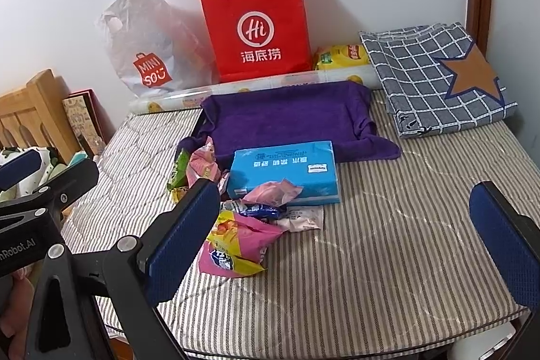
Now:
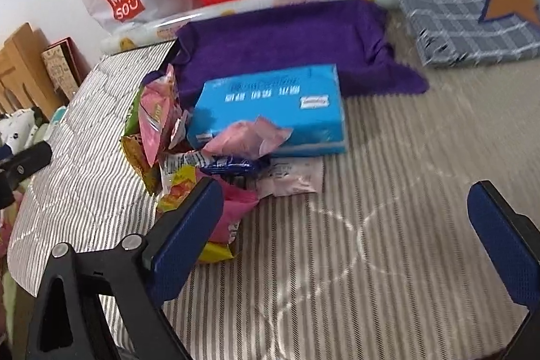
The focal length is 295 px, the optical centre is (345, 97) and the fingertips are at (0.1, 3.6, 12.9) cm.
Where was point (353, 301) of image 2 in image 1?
[344, 299]
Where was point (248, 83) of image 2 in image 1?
[269, 154]
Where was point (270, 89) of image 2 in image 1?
[286, 159]
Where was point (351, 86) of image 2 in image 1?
[342, 156]
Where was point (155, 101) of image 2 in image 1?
[204, 165]
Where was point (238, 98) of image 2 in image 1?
[263, 164]
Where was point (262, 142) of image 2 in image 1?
[284, 195]
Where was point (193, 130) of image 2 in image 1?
[231, 186]
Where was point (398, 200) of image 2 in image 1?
[376, 234]
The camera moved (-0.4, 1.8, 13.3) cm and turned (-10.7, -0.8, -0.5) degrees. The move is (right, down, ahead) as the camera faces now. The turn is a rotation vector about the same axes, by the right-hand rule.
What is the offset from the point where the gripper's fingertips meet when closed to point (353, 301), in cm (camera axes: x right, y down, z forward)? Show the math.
Same point in image 1: (344, 299)
Lens distortion: too large to triangulate
Depth by eye ≈ 19.3 cm
Right of the camera ≈ 0.6 cm
Down from the camera ≈ 16.1 cm
From the fingertips = (right, down, depth) − fingertips = (0.6, 16.1, 19.3) − (0.1, 3.6, 12.9) = (0.5, 12.5, 6.4) cm
Between the fingers? no
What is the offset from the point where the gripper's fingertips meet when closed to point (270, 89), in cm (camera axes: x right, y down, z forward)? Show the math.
Same point in image 1: (286, 159)
Lens distortion: small
With the camera's turn undone = (286, 159) rotated by (10.7, 0.8, 0.5) degrees = (291, 102)
Parallax in x = 291 − 270 = 21 px
Pixels from centre = 291 − 345 = -54 px
Depth = (focal length × move right − pixels from centre × move ahead) / parallax = (295 × (-0.4) − (-54) × 13.3) / 21 = (-118 − (-718.2)) / 21 = 600.2 / 21 = 28.6 cm
Right of the camera = (x − centre x) × depth / focal length = (270 − 345) × 28.6 / 295 = -7.3 cm
Down from the camera = (y − centre y) × depth / focal length = (89 − 97) × 28.6 / 295 = -0.8 cm
From the fingertips = (right, down, depth) − fingertips = (-7.3, -0.8, 28.6) − (0.1, 3.6, 12.9) = (-7.4, -4.4, 15.7) cm
Between the fingers? no
